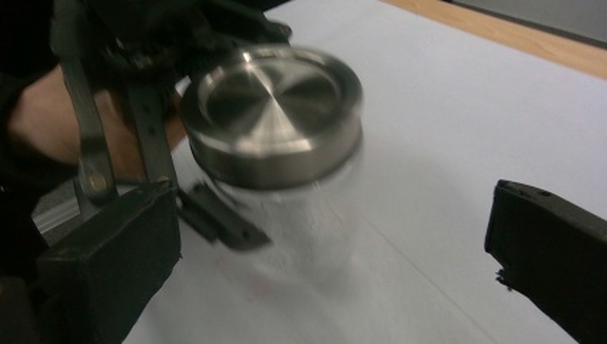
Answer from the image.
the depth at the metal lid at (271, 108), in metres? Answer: Somewhere near 0.112 metres.
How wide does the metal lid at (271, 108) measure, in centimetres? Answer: Approximately 6.4 centimetres.
